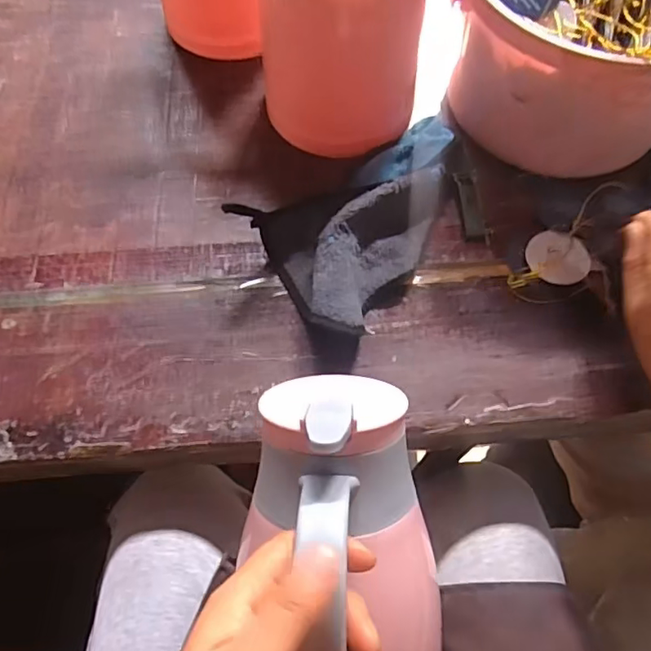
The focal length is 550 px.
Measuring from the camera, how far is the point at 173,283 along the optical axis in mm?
442

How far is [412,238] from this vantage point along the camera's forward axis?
1.447ft

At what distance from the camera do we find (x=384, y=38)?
43.2 cm

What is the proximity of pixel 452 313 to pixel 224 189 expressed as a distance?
22.3cm

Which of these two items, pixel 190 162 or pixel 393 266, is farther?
pixel 190 162

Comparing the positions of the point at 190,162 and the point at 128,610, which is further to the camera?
the point at 190,162

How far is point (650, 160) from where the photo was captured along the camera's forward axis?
0.491 meters

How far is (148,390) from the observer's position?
40.1 centimetres

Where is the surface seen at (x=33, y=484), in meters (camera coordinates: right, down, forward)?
(-0.522, 0.286, 0.993)

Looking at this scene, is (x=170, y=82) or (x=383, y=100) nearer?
(x=383, y=100)

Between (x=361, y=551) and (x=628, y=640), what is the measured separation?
409 mm

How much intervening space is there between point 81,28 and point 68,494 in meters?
0.818

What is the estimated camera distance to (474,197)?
46.9 cm

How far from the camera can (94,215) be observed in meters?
0.470

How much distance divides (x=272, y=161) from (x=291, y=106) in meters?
0.050

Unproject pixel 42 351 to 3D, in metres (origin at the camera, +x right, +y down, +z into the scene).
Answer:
(-0.212, 0.019, 0.416)

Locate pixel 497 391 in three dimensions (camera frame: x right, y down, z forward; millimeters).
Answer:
(124, 48, 402)

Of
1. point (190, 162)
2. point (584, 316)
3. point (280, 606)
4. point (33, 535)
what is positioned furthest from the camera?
point (33, 535)

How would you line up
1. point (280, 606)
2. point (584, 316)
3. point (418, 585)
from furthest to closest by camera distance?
point (584, 316) > point (418, 585) > point (280, 606)

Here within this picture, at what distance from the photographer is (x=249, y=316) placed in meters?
0.430

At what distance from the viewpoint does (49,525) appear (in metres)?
1.019

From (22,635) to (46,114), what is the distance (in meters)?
0.889

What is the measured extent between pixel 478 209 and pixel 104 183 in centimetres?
32.4
